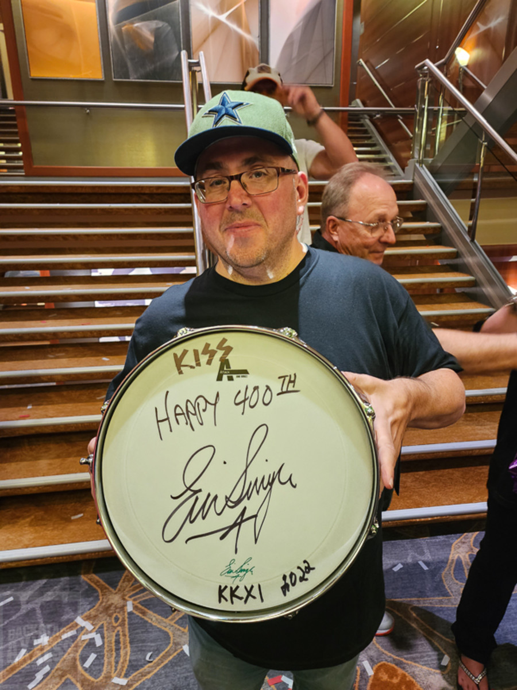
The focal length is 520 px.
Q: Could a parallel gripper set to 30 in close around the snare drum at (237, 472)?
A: Yes
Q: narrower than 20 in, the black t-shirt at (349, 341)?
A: No
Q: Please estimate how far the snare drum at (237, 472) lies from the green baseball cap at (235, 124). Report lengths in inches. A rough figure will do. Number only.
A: 18
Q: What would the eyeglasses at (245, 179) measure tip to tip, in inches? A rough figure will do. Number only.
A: 6
